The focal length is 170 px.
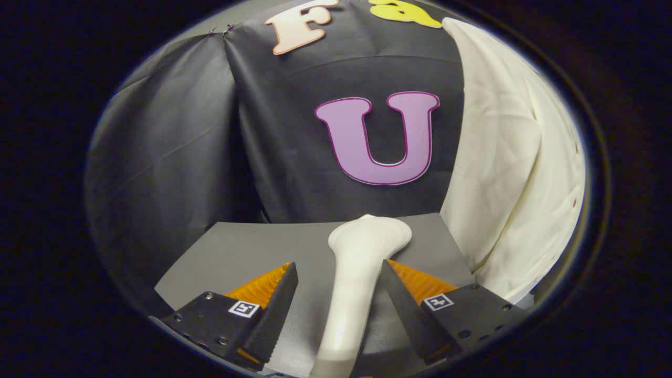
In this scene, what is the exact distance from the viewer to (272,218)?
53.6 cm

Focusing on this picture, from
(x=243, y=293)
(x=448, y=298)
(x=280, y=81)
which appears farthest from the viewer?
(x=280, y=81)

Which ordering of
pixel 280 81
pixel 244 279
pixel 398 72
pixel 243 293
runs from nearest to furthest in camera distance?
pixel 243 293, pixel 244 279, pixel 398 72, pixel 280 81

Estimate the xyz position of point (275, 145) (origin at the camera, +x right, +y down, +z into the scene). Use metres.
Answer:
(-0.181, -0.165, 0.444)

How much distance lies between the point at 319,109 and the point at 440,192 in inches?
18.22

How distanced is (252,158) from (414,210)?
1.777 ft

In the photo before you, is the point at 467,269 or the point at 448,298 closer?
the point at 448,298

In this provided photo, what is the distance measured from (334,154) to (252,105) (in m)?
0.291

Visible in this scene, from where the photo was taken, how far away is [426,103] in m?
0.343

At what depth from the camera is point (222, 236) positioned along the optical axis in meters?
0.303

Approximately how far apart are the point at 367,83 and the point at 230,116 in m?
0.371

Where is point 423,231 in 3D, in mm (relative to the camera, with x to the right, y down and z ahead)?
(127, 62, 233)

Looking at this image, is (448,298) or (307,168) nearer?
(448,298)

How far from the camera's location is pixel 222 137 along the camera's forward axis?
0.352 meters

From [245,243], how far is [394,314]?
0.904 feet

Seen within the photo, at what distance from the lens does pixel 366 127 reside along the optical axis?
1.367 ft

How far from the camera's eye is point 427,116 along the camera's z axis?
0.365 m

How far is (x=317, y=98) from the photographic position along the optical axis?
37.8 cm

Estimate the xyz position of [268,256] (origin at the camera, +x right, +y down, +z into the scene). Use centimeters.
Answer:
(-10.9, 10.8, 23.5)

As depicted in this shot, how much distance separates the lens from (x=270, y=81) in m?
0.344

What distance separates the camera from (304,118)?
41.3 centimetres

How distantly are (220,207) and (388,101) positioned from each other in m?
0.545

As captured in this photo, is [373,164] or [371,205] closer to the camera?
[373,164]
